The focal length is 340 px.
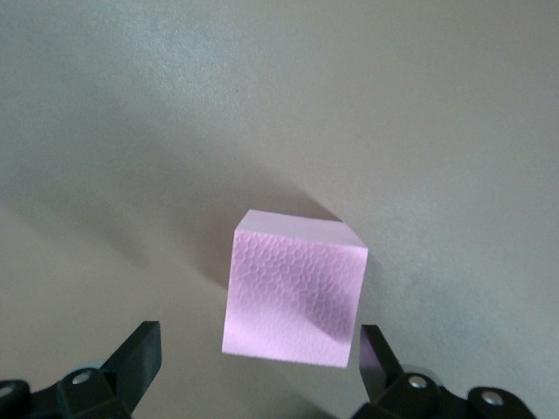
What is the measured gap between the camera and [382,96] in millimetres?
200

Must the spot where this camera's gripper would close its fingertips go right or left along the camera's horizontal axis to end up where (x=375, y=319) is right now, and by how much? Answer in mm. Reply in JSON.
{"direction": "right", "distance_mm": 71}

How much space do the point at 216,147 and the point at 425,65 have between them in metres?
0.133

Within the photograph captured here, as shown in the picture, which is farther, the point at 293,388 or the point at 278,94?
the point at 293,388

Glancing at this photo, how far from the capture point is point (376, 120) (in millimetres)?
202

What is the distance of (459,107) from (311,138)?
9.1 cm

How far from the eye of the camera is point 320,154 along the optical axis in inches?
8.06

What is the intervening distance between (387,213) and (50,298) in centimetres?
22.2

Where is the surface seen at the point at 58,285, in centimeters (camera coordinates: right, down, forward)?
(-14.4, 4.6, 21.5)

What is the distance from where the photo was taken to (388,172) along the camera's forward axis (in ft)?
0.678

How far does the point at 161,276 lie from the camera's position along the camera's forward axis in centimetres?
21.5

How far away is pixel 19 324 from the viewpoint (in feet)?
0.719

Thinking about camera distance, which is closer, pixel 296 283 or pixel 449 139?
pixel 296 283

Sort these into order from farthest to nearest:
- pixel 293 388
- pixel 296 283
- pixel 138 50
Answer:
pixel 293 388 > pixel 138 50 > pixel 296 283

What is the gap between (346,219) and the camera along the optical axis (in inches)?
8.31

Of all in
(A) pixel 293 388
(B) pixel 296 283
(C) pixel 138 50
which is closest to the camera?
(B) pixel 296 283

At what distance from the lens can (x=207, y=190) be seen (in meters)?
0.207

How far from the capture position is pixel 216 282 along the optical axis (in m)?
0.216

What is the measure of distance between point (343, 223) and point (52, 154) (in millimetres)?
182

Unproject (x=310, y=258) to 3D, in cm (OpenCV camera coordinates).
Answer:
(1.3, 2.1, 15.3)

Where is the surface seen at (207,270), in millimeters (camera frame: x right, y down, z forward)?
(-47, 36, 215)

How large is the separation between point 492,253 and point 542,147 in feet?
0.233

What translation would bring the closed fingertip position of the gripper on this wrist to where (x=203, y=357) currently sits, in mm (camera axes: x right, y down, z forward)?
(-42, 34, 60)

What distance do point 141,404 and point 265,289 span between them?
150mm

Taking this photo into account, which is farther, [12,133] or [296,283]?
[12,133]

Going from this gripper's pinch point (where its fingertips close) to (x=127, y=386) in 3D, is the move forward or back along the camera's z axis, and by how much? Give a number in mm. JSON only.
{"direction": "back", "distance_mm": 45}

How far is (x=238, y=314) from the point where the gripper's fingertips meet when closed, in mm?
21
